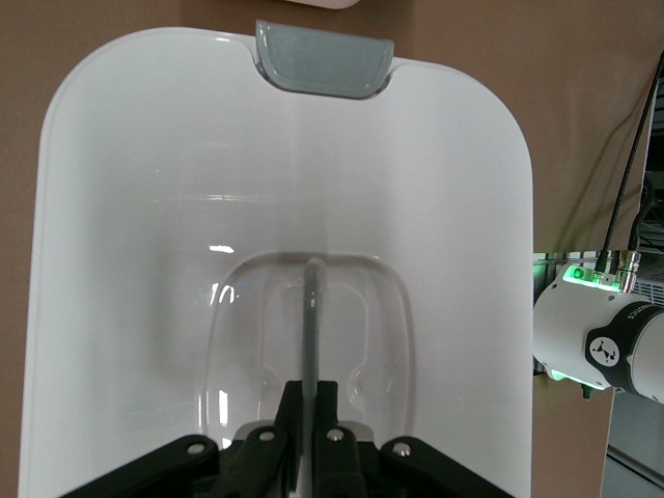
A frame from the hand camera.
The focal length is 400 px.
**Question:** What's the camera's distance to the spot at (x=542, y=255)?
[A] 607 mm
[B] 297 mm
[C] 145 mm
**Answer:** A

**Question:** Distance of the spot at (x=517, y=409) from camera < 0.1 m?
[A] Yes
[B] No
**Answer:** B

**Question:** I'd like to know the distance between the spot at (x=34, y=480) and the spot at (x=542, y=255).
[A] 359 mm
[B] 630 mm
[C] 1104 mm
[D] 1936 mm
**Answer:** B

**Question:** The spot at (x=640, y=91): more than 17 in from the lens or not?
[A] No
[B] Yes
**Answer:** B

